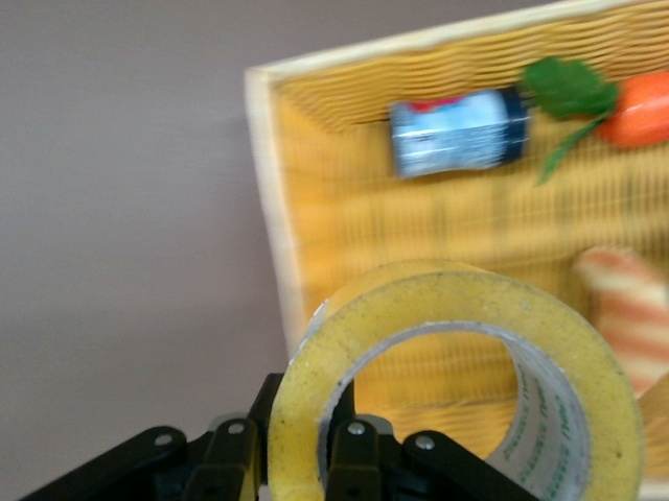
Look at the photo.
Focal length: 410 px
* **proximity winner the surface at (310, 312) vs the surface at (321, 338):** The surface at (321, 338)
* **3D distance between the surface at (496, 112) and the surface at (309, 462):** 21.0 cm
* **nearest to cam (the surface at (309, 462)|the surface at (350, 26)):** The surface at (309, 462)
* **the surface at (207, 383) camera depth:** 33.1 cm
